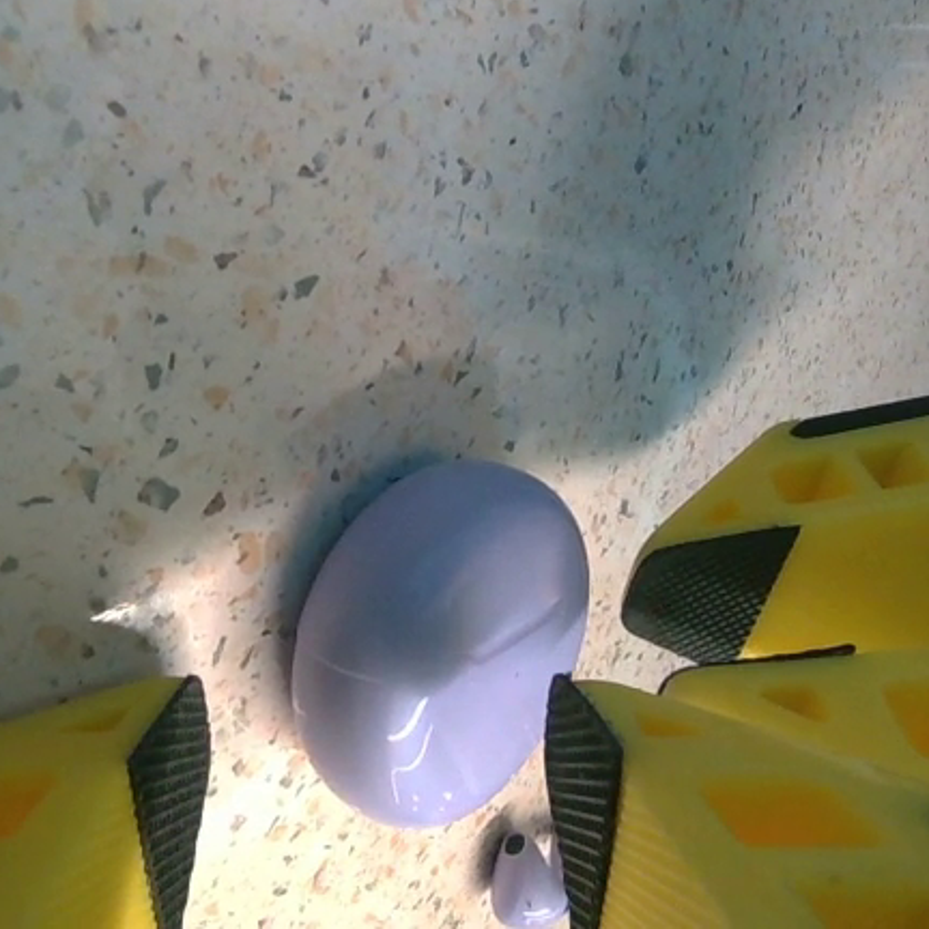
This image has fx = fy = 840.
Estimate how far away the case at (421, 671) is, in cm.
10.3
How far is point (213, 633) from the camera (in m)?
0.097
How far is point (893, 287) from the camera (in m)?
0.291
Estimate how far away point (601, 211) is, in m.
0.138
